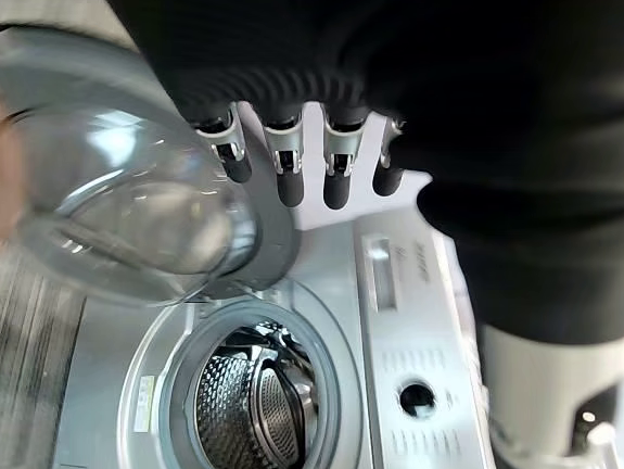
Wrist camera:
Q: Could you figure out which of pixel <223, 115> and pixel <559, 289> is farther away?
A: pixel <223, 115>
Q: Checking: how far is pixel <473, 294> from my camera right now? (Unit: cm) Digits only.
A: 7.7
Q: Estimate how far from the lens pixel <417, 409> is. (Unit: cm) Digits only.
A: 43.4
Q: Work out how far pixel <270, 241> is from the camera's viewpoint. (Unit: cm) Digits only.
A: 52.6
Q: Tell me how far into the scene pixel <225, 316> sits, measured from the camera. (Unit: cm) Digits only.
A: 60.8
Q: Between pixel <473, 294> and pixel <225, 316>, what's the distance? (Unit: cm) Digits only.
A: 58.1
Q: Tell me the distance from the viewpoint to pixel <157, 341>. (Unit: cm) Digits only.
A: 61.5
